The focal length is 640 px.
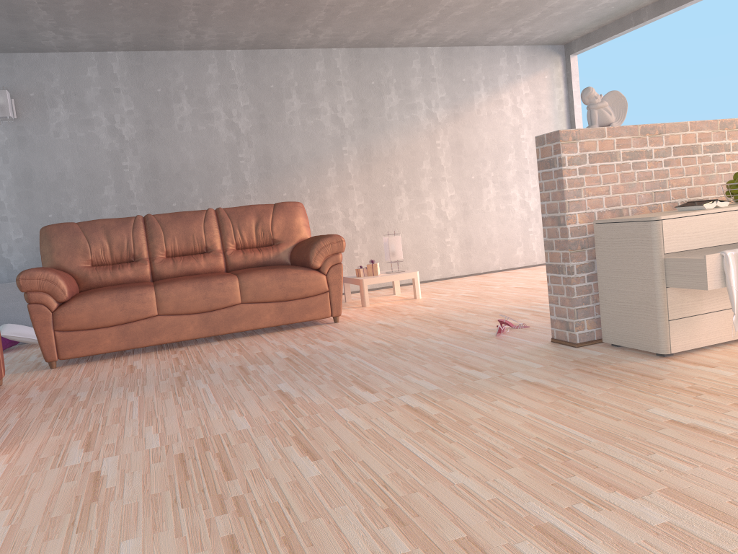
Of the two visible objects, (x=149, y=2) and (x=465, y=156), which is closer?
(x=149, y=2)

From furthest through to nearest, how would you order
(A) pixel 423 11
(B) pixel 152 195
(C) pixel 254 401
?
(B) pixel 152 195, (A) pixel 423 11, (C) pixel 254 401

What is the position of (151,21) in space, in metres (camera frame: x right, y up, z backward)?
(-1.72, 2.02, -5.05)

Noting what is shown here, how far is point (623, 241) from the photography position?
2.89 metres

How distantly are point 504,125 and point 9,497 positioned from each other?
621 cm

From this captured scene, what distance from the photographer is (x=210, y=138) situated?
6.04m

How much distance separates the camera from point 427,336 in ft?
12.6

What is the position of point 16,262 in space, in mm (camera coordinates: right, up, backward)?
(-3055, 122, -5545)

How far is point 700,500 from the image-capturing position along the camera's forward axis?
1.48 m

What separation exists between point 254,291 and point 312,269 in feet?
1.53

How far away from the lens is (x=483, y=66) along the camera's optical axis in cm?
697

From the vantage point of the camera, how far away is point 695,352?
110 inches

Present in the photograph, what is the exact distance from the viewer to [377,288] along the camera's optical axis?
6.67 meters

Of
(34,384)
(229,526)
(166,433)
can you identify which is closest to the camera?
(229,526)

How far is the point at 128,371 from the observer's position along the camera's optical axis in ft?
12.4

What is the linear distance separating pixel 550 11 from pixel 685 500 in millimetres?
5441

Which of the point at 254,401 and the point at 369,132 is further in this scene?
the point at 369,132

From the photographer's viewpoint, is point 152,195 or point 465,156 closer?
point 152,195

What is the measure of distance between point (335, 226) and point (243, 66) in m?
1.77

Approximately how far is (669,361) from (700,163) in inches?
48.9

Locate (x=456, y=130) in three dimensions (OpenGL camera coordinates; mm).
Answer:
(945, 1575, -6897)

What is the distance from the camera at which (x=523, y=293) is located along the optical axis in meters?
5.20

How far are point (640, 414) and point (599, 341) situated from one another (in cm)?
111
